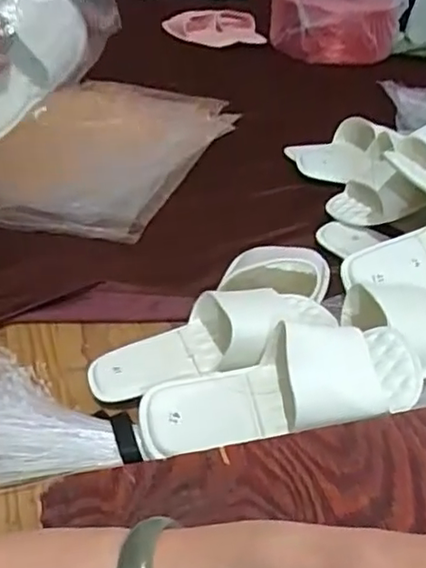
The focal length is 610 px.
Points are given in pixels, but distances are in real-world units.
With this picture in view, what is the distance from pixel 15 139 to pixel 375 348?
0.714m

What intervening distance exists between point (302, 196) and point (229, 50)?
32.96 inches

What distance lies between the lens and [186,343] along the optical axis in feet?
1.921

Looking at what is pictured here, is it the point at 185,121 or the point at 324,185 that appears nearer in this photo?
the point at 324,185

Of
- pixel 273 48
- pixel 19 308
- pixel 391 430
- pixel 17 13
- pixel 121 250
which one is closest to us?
pixel 391 430

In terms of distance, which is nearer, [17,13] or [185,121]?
[17,13]

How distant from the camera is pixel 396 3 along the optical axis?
5.153 feet

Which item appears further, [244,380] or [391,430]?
[244,380]

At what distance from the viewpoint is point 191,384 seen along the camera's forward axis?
1.681 feet

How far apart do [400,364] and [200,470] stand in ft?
0.664

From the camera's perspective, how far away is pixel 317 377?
1.625 feet

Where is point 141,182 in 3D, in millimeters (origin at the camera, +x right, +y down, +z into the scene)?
(-98, -139, 895)

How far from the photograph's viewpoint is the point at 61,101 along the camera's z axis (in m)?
1.051

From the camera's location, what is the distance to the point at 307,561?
23.8 centimetres

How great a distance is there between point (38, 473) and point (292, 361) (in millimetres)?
217

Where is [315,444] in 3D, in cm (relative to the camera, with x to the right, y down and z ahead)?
(7.6, 11.8, 43.8)

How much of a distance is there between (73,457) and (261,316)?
8.56 inches

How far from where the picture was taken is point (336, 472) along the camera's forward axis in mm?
418

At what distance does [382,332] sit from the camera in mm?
532

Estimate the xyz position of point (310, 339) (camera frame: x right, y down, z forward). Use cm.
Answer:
(8.2, 4.7, 51.1)

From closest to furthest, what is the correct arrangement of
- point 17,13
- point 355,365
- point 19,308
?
point 355,365
point 19,308
point 17,13

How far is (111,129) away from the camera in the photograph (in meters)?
1.078

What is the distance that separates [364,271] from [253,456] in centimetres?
31.3
